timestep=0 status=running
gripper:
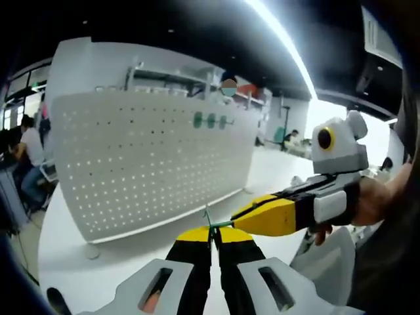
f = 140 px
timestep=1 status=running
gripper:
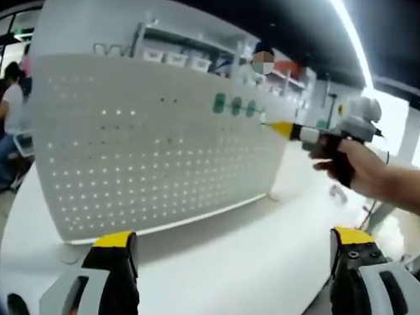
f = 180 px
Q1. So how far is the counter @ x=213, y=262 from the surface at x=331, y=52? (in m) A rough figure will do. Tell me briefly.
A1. Best guess: 4.41 m.

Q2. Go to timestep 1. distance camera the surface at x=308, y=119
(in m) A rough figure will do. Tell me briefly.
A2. Around 4.51 m.

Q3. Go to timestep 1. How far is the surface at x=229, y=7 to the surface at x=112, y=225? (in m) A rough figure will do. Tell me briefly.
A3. Looks like 3.33 m.

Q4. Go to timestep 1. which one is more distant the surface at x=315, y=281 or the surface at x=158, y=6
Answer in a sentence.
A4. The surface at x=158, y=6 is more distant.

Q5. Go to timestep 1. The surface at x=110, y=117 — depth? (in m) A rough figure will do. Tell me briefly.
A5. Maybe 0.25 m.

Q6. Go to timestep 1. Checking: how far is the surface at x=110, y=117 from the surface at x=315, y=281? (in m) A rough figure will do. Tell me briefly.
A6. roughly 0.54 m

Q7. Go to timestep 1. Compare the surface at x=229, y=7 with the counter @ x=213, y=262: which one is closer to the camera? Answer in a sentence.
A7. The counter @ x=213, y=262 is closest.

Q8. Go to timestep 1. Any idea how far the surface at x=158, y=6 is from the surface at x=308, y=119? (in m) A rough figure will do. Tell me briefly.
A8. About 4.73 m, straight-line.

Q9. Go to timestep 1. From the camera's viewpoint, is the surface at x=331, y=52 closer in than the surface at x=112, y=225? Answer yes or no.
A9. no

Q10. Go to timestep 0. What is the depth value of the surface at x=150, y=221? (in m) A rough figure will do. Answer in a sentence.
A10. Its depth is about 0.36 m.

